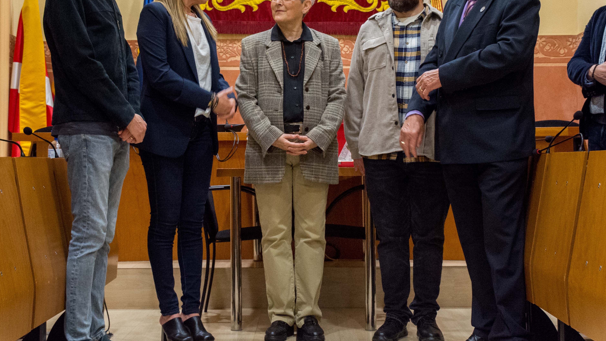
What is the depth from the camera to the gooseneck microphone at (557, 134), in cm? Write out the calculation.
Edges: (535, 139), (583, 139)
True size parallel to the image plane ≈ 20.9 cm
Size in pixels = 583 − 535 = 48 px
Focal length ≈ 770 px
Depth = focal length × true size / size in pixels = 770 × 20.9 / 48 = 335.3 cm
